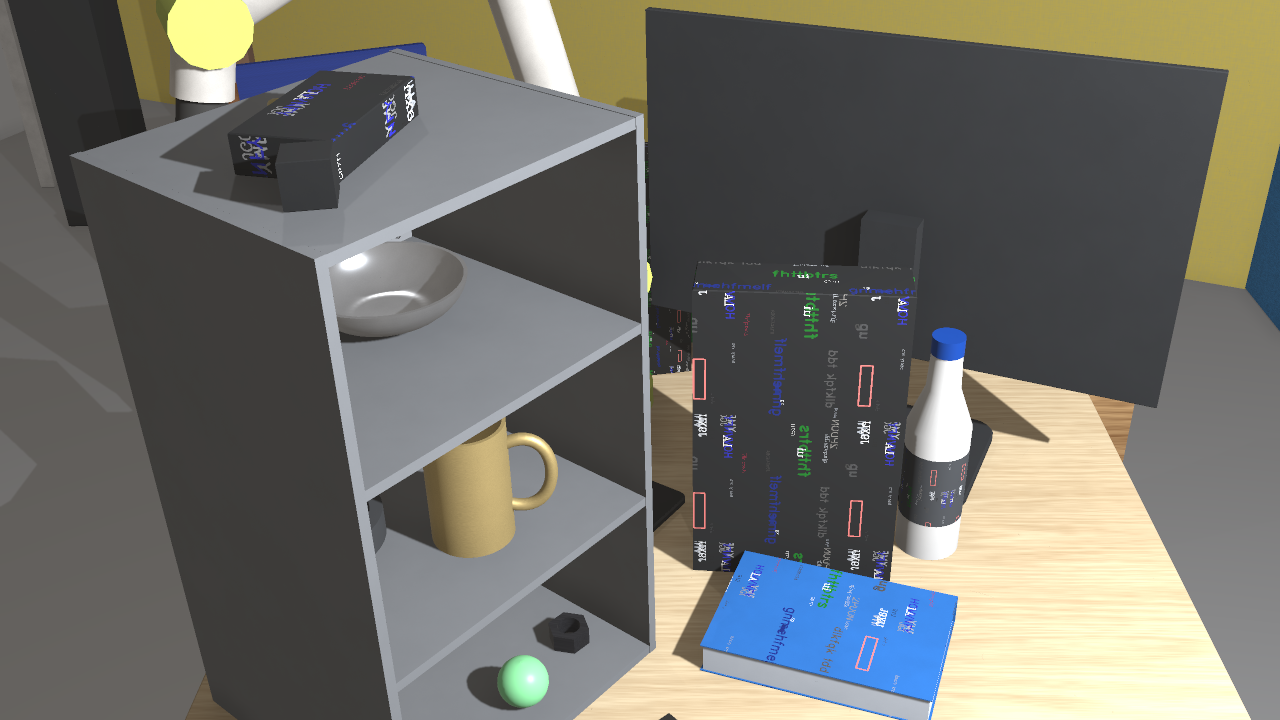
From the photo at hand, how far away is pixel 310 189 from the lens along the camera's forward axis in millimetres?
764

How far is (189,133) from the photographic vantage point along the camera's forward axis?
88.8 cm

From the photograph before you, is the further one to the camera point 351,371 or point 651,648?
point 651,648

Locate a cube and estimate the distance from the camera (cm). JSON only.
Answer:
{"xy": [307, 176], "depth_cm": 75.9}

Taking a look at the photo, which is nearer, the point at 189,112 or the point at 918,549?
the point at 189,112

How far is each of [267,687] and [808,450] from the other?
49.6 cm

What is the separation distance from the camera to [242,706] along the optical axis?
42.09 inches

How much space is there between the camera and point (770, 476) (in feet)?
3.855

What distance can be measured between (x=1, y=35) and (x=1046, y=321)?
376.8cm

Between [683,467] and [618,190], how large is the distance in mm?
516

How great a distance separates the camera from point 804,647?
3.629 ft

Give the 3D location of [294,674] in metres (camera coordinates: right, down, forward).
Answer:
(-0.259, 0.235, 0.970)

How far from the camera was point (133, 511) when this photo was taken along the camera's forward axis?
8.989 feet

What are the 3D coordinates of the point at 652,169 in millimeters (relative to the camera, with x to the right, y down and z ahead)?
(13, -200, 1362)

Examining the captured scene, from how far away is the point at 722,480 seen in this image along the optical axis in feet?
3.882

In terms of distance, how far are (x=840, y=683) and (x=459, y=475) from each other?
0.371 meters

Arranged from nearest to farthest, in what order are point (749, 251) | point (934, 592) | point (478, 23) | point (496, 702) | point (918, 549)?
point (496, 702)
point (934, 592)
point (918, 549)
point (749, 251)
point (478, 23)

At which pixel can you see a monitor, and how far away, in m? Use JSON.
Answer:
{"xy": [940, 185], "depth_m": 1.231}

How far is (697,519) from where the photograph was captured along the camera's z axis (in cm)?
120.9
